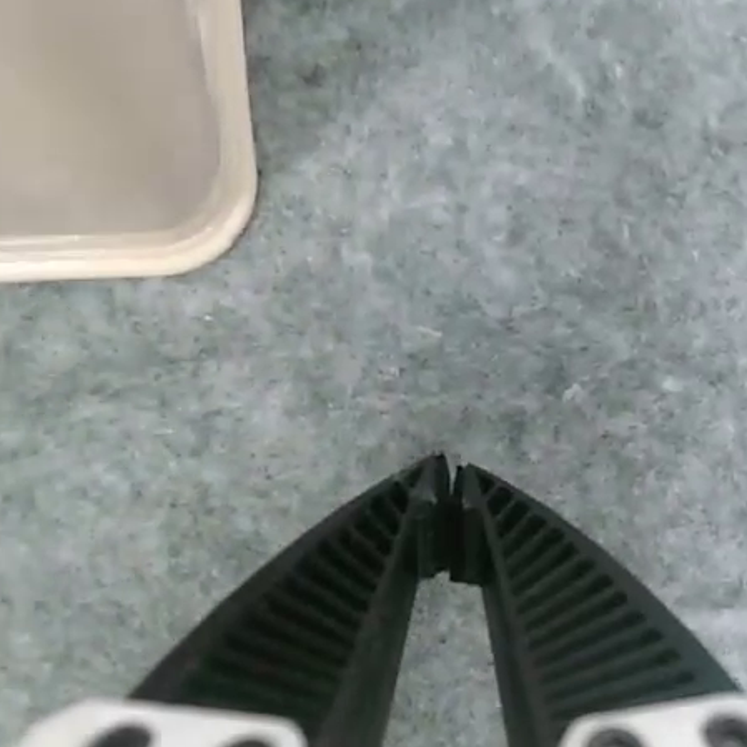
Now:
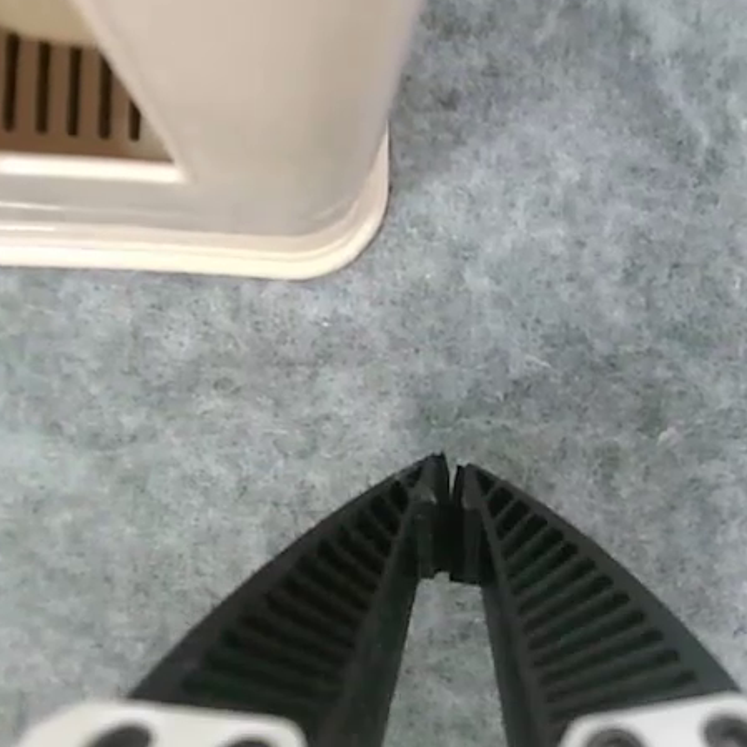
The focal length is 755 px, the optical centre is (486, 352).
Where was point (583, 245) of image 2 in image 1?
[465, 210]
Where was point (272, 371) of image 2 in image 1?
[154, 371]
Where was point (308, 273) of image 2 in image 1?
[182, 267]
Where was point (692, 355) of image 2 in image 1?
[590, 309]
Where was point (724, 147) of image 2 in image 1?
[602, 96]
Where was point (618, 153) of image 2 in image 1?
[493, 114]
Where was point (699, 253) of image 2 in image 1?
[588, 206]
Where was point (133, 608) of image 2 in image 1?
[36, 626]
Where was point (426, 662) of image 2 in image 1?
hidden
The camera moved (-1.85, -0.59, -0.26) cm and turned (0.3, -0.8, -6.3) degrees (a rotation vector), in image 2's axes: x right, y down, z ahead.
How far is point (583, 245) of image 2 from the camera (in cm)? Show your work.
In image 1: (465, 210)
Lens distortion: small
Corrected for the turn = (465, 210) rotated by (-0.3, 0.8, 6.3) degrees = (491, 213)
Disparity in x = 491 - 583 = -92 px
Pixels from centre = 491 - 486 = 5 px
Depth = (focal length * move right - pixels from centre * move ahead) / disparity = (755 * (-1.85) - 5 * (-0.26)) / (-92) = (-1396.75 - (-1.3)) / (-92) = -1395.45 / (-92) = 15.2 cm
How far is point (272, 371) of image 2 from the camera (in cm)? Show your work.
In image 1: (154, 371)
Lens distortion: small
Corrected for the turn = (154, 371) rotated by (-0.3, 0.8, 6.3) degrees = (166, 339)
Disparity in x = 166 - 272 = -106 px
Pixels from centre = 166 - 486 = -320 px
Depth = (focal length * move right - pixels from centre * move ahead) / disparity = (755 * (-1.85) - (-320) * (-0.26)) / (-106) = (-1396.75 - 83.2) / (-106) = -1479.95 / (-106) = 14.0 cm
